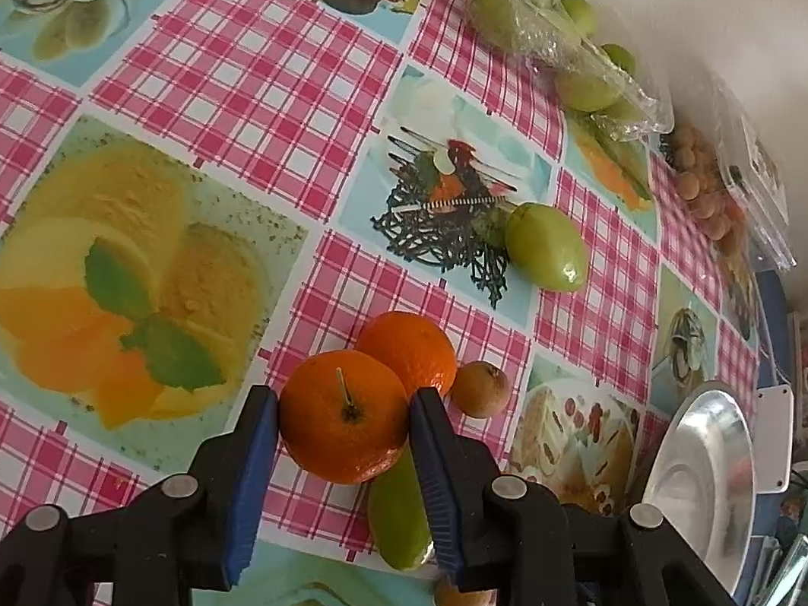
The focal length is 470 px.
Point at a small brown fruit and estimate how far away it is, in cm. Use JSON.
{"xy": [480, 393], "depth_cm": 18.8}
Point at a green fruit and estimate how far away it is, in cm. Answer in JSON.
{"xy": [543, 239], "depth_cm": 21.4}
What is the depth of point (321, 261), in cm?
19.9
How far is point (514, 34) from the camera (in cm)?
26.4
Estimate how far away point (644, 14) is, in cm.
32.4
